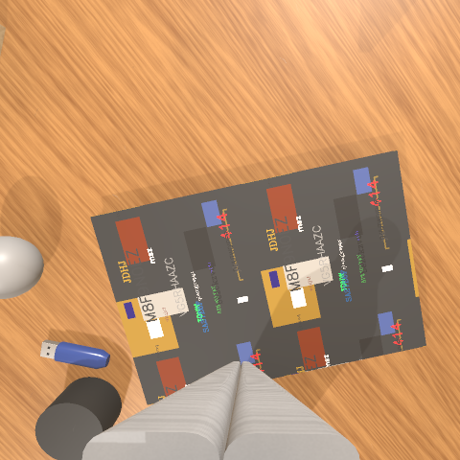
Counting only the direction the gripper points, the USB stick at 75,354 is ahead of the jaw tips by 0.109 m.
In the wrist camera image, the vertical offset of the ball at 3,267 from the gripper's pointing line is 0.026 m up.
Centering the claw on the book at 266,274 means moving it 0.010 m right and 0.013 m up.
For the fingers to line up with the cylinder at 78,418, the hand should shift 0.125 m left.
The along-axis distance from the fingertips to the book at 266,274 works out to 0.109 m.
The horizontal offset in the image from the tool tip to the ball at 3,267 is 0.157 m left.
In the end effector's frame, the cylinder at 78,418's up/down displacement from the approach line is 0.087 m down.
